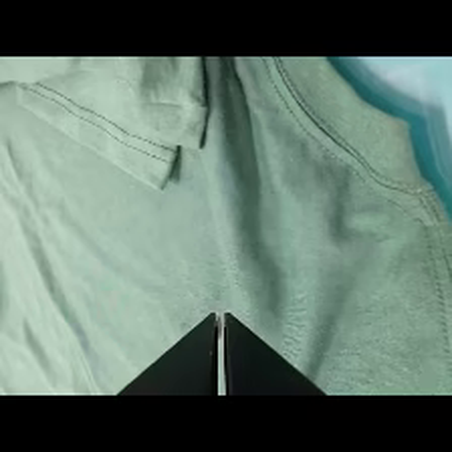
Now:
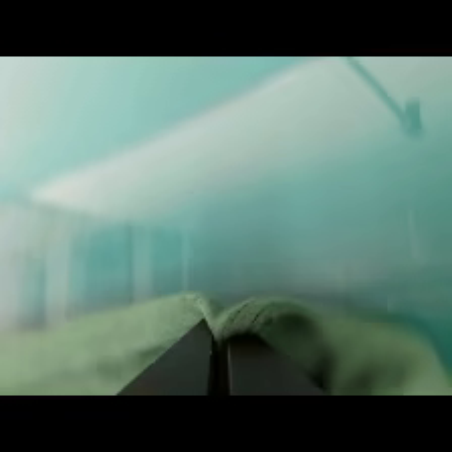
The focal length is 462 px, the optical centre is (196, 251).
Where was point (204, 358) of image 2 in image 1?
on the gripper
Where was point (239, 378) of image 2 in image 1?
on the gripper
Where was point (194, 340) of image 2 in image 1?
on the gripper
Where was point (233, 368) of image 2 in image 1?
on the gripper
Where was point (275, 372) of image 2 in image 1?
on the gripper
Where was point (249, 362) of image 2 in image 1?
on the gripper
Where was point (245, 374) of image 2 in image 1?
on the gripper
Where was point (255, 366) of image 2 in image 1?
on the gripper
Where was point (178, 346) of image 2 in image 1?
on the gripper
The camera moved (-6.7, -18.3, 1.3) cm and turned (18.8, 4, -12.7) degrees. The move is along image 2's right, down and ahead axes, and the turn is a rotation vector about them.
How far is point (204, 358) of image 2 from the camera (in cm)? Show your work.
In image 1: it moves with the camera, so can't triangulate
Depth ~ 12.4 cm
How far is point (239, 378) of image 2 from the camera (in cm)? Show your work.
In image 1: it moves with the camera, so can't triangulate
Depth ~ 11.4 cm
